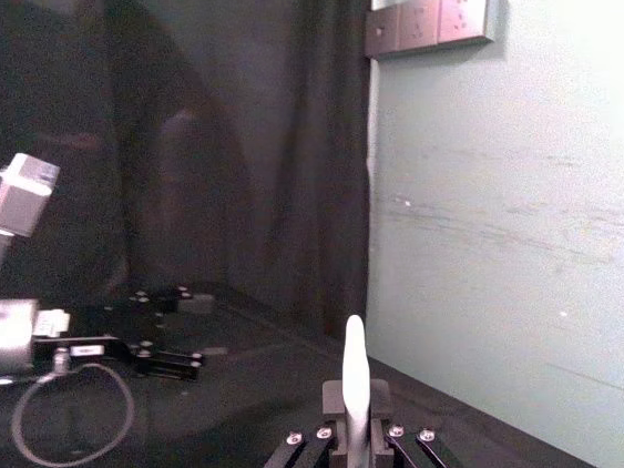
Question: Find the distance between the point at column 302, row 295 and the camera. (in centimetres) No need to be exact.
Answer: The point at column 302, row 295 sits about 98 cm away.

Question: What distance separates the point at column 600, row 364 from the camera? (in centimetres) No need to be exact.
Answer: 66 cm or so.

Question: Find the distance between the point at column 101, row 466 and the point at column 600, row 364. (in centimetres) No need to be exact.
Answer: Looks like 69 cm.

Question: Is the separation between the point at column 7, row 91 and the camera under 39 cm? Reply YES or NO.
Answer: NO

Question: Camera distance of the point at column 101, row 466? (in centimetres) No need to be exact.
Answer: 38 cm from the camera.

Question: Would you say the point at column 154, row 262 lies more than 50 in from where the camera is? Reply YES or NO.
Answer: NO

